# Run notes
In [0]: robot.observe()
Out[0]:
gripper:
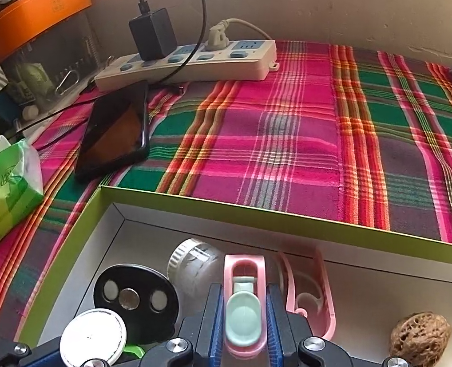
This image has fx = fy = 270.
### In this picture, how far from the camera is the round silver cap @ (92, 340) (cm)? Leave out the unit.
9.3

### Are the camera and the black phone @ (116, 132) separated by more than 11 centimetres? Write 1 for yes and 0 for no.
1

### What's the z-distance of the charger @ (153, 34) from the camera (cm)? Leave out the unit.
30.1

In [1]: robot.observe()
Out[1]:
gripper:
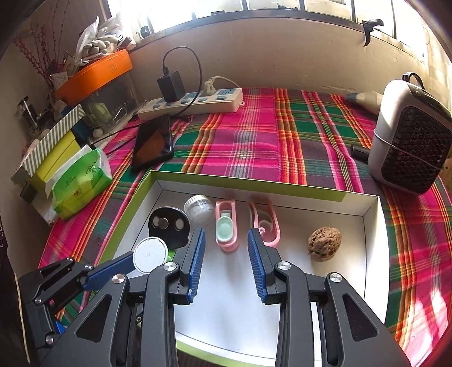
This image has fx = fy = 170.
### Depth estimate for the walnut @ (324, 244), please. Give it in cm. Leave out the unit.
11.0

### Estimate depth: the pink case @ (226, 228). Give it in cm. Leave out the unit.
13.9

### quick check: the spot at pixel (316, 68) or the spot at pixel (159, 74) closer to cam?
spot at pixel (316, 68)

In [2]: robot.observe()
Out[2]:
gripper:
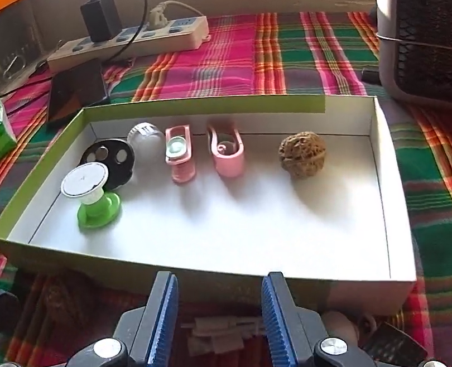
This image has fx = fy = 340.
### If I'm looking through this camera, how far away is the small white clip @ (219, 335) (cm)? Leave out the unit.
14.8

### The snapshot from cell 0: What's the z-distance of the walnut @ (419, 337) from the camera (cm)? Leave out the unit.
7.4

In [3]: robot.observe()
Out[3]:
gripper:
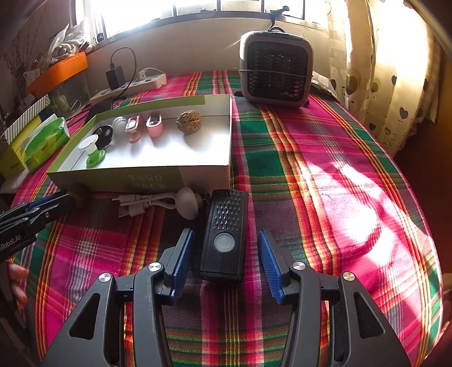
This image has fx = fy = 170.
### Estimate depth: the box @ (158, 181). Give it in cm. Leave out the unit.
13.8

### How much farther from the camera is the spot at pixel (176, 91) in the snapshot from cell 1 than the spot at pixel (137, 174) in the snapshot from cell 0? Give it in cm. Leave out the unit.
11.8

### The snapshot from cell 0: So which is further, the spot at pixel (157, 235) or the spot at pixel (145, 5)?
spot at pixel (145, 5)

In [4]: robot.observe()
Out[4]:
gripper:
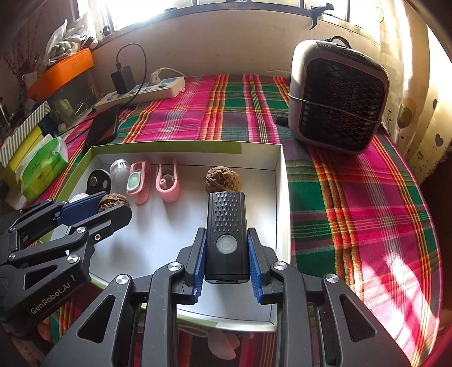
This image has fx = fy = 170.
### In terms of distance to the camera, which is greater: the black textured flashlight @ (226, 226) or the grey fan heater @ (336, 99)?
grey fan heater

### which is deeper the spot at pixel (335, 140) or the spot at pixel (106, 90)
spot at pixel (106, 90)

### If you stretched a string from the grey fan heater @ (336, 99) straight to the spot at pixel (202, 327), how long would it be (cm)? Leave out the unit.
23.2

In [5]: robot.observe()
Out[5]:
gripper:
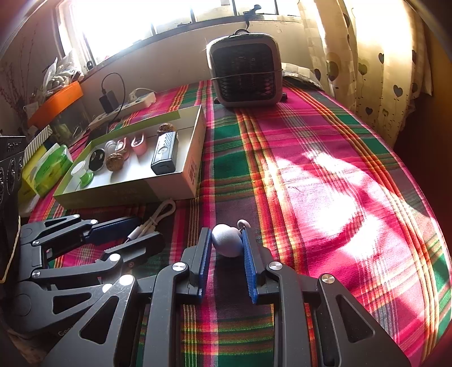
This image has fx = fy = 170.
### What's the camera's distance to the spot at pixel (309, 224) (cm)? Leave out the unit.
12.7

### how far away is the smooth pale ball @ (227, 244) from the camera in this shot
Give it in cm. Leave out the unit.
10.9

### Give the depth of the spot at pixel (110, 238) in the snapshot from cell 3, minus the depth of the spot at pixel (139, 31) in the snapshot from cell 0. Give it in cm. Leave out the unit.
-17.6

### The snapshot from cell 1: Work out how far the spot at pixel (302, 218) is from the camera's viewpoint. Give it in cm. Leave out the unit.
15.3

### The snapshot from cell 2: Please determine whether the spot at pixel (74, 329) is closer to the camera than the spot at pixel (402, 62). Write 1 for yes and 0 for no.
1

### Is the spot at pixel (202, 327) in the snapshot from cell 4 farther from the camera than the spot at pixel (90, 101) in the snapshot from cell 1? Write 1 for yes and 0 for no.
0

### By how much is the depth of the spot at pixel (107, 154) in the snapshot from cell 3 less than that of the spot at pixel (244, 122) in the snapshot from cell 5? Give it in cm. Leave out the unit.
4.4

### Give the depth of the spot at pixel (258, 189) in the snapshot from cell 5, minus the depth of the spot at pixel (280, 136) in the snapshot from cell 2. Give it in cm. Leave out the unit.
-9.8

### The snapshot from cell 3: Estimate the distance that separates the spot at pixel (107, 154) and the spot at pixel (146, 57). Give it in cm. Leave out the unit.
46.9

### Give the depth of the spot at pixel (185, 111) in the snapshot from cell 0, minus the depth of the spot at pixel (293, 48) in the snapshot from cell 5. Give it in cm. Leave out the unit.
-14.9

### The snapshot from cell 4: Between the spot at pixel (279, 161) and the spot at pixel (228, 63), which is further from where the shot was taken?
spot at pixel (228, 63)

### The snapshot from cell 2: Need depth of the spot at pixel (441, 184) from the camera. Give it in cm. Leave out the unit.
20.2

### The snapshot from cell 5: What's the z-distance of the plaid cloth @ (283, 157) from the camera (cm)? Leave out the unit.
18.1

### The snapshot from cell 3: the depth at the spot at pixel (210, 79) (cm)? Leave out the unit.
39.1

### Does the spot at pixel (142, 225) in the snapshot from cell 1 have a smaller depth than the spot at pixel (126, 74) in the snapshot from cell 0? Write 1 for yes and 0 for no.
1

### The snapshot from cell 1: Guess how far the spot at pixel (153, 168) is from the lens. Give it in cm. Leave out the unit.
24.5

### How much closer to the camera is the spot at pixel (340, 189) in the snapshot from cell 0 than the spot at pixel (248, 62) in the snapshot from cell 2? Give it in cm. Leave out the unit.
20.8

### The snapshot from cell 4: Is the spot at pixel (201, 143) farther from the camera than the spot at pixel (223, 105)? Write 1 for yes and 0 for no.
0

